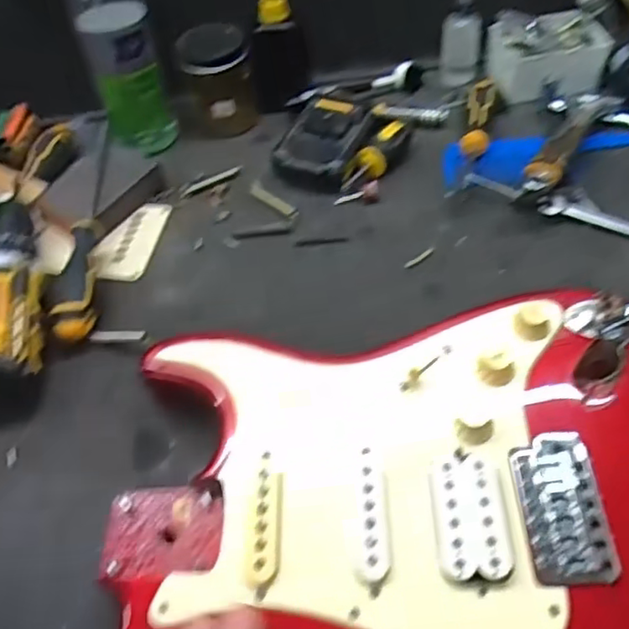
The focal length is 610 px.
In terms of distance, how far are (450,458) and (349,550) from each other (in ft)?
0.256

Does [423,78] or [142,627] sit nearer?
[142,627]

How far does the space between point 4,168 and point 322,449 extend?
17.10 inches

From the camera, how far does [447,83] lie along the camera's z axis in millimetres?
676

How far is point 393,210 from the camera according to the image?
547 mm

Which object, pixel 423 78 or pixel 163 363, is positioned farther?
pixel 423 78

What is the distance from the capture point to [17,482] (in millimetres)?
419

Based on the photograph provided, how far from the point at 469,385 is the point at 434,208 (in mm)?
209

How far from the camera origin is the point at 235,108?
622 mm

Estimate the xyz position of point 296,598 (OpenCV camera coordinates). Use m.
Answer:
(-0.009, 0.149, 0.319)

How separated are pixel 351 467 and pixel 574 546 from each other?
4.90 inches

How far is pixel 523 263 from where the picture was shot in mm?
499

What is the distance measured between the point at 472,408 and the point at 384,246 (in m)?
0.195

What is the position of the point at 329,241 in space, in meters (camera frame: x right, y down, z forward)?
(0.013, -0.064, 0.539)

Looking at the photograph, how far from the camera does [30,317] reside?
45.2cm

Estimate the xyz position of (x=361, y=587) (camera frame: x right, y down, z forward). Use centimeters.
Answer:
(2.4, 14.3, 31.8)

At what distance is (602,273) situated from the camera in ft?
1.582

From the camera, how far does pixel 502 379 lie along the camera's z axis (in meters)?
0.383

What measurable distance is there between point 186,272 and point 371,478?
10.26 inches

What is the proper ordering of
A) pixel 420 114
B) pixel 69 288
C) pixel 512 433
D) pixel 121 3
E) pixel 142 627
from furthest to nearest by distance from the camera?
pixel 420 114, pixel 121 3, pixel 69 288, pixel 512 433, pixel 142 627

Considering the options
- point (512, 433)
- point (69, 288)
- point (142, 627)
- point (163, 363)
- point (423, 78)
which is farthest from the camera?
point (423, 78)

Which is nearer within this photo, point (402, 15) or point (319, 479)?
point (319, 479)

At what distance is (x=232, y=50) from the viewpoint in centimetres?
59.4
